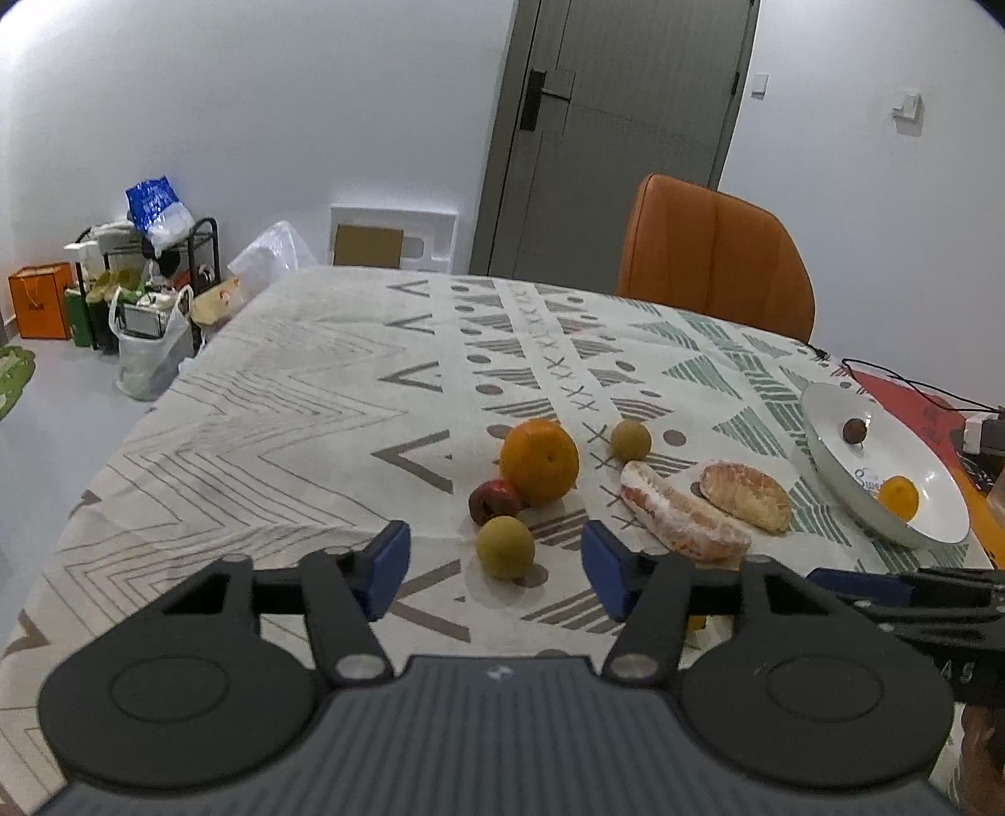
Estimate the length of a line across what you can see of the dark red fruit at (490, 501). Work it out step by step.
True span ≈ 2.4 cm
Edges: (468, 507), (517, 494)
Apparent span = √((517 − 468)² + (507 − 494)²) = 51 px
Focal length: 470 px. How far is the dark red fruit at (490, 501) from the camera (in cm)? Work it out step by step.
Depth = focal length × true span ÷ apparent span = 470 × 2.4 ÷ 51 = 22.1 cm
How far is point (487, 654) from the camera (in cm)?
17.0
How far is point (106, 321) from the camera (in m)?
1.351
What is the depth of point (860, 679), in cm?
4.5
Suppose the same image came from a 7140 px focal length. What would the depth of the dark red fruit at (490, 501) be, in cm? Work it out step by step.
Depth = focal length × true span ÷ apparent span = 7140 × 2.4 ÷ 51 = 336.0 cm
